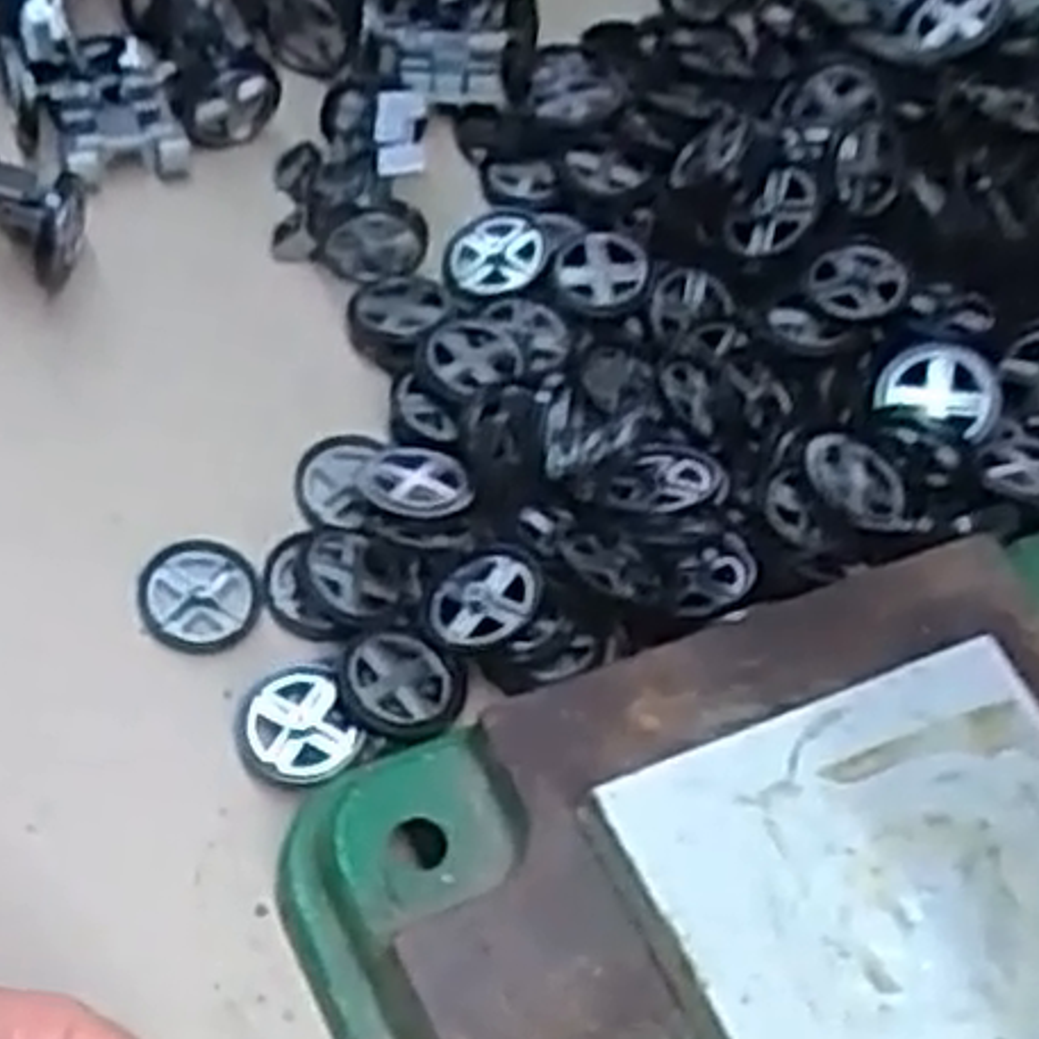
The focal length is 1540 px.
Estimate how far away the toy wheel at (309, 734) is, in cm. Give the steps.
Edge pixels: (239, 755), (341, 700)
Physical span ≈ 2.5 cm
Span in the image = √((341 - 239)² + (755 - 700)²) = 116 px
Depth = focal length · physical span / span in the image = 1540 · 2.5 / 116 = 33.2 cm
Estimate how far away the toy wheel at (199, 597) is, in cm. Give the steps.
Edge pixels: (135, 597), (262, 597)
Physical span ≈ 2.9 cm
Span in the image = 262 - 135 = 127 px
Depth = focal length · physical span / span in the image = 1540 · 2.9 / 127 = 35.2 cm
